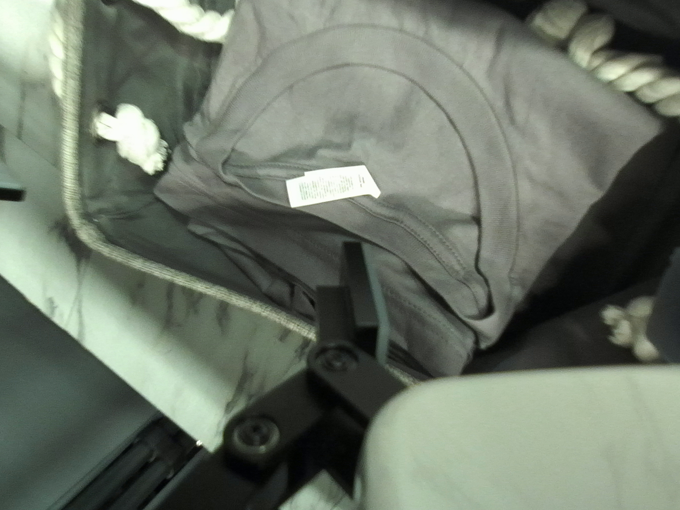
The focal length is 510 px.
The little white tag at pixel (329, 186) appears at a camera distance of 28.6 cm.
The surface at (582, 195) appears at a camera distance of 26.1 cm.
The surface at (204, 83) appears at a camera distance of 34.8 cm.
